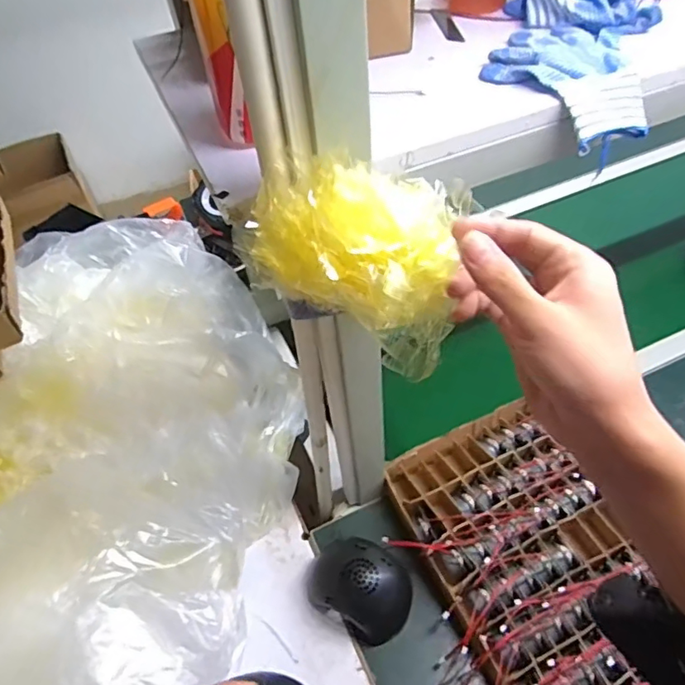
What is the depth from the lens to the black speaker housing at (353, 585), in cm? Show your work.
Edge pixels: (319, 553), (406, 623)
True size across the view ≈ 13.6 cm
Size in pixels = √((406 − 319)² + (623 − 553)²) = 112 px
Focal length ≈ 540 px
Distance = focal length × true size ÷ size in pixels = 540 × 13.6 ÷ 112 = 65.6 cm
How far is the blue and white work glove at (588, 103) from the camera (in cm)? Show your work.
Edge pixels: (513, 32), (647, 133)
True size across the view ≈ 15.6 cm
Size in pixels = √((647 − 513)² + (133 − 32)²) = 168 px
Distance = focal length × true size ÷ size in pixels = 540 × 15.6 ÷ 168 = 50.1 cm
